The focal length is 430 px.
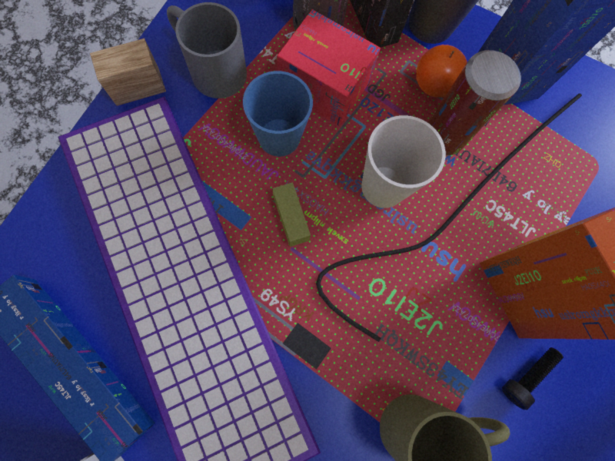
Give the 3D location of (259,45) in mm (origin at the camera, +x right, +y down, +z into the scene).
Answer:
(-62, -238, 549)

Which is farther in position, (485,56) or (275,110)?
(275,110)

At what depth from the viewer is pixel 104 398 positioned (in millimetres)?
403

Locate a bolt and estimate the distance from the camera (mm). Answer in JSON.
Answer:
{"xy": [531, 379], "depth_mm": 443}

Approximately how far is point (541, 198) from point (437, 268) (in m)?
0.16

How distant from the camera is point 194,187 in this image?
0.48 m

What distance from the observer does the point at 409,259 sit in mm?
488

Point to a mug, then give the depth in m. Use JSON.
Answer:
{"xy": [210, 38], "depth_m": 0.515}

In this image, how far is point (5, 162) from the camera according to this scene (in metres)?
1.17

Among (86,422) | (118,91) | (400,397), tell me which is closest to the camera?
(86,422)

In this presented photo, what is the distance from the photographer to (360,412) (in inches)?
17.65

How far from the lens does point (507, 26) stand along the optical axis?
470mm

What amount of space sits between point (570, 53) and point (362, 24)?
0.24m

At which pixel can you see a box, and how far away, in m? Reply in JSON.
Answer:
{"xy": [329, 64], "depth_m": 0.466}

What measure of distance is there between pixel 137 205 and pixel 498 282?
406 millimetres

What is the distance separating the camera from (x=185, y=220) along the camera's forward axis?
472 mm

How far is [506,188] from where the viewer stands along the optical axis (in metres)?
0.52

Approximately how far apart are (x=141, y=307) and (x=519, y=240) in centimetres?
43.1

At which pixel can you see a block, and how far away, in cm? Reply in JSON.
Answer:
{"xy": [291, 214], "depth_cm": 46.6}

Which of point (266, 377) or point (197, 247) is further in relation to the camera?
point (197, 247)

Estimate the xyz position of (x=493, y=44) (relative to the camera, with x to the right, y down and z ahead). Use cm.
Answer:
(21.9, -21.8, 50.2)
